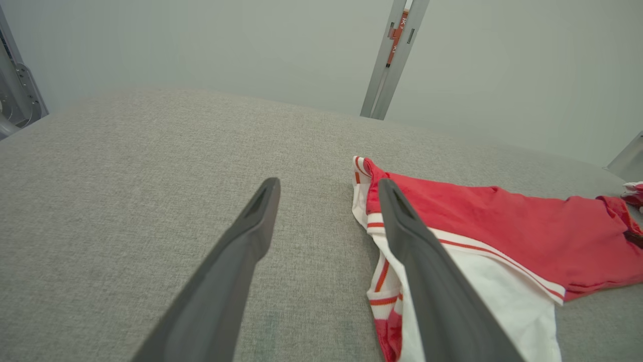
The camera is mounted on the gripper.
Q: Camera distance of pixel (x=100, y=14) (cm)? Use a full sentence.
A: Measured from the camera, pixel (x=100, y=14) is 58.9 cm away.
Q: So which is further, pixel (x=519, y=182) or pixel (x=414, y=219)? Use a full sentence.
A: Depth comparison of pixel (x=519, y=182) and pixel (x=414, y=219): the farther is pixel (x=519, y=182).
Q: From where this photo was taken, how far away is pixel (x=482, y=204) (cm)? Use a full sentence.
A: Pixel (x=482, y=204) sits 22.5 cm from the camera.
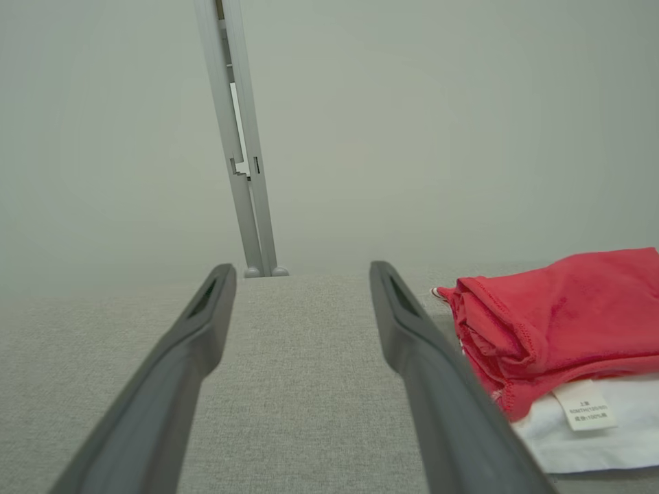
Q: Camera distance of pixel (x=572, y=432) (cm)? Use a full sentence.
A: Measured from the camera, pixel (x=572, y=432) is 22.0 cm away.
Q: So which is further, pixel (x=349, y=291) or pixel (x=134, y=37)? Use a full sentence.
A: Depth comparison of pixel (x=349, y=291) and pixel (x=134, y=37): the farther is pixel (x=134, y=37).
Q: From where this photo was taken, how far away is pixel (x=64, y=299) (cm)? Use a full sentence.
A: Pixel (x=64, y=299) sits 47.1 cm from the camera.
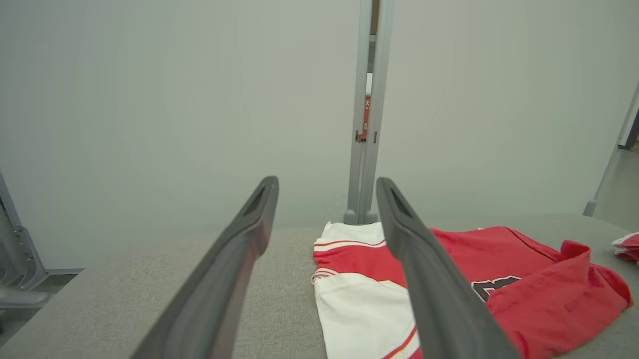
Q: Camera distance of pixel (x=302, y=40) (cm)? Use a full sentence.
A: Measured from the camera, pixel (x=302, y=40) is 61.7 cm away.
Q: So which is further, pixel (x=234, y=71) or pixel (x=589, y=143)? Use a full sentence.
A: Depth comparison of pixel (x=234, y=71) and pixel (x=589, y=143): the farther is pixel (x=589, y=143).
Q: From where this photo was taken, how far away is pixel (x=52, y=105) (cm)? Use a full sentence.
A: Pixel (x=52, y=105) sits 59.1 cm from the camera.
